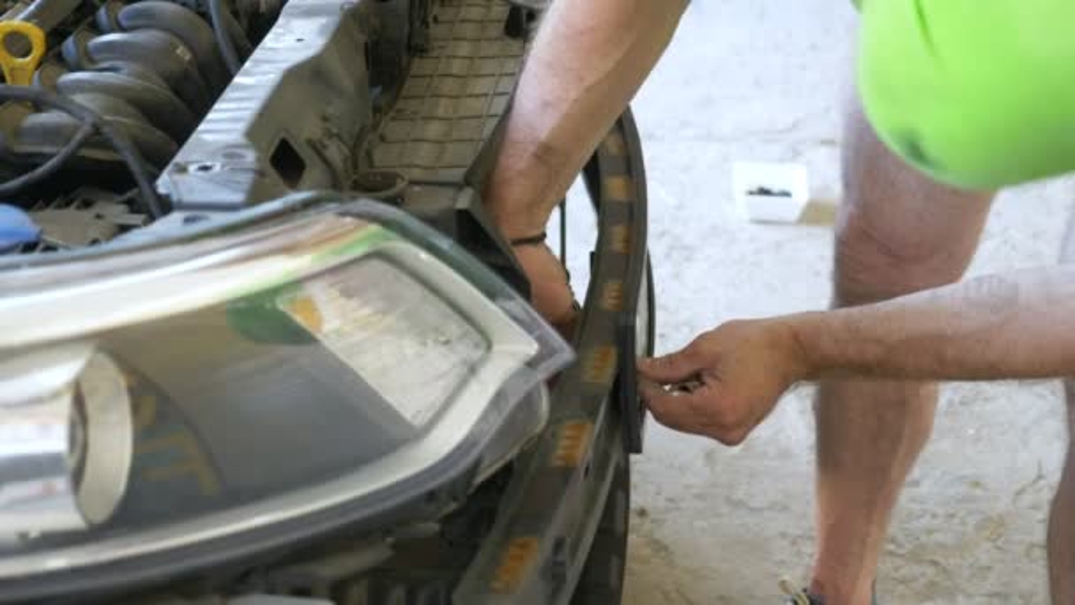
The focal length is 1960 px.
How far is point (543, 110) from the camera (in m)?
1.735
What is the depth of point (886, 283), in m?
1.969
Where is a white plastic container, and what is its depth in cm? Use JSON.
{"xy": [771, 190], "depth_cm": 277.7}
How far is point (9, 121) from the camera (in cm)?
160.2
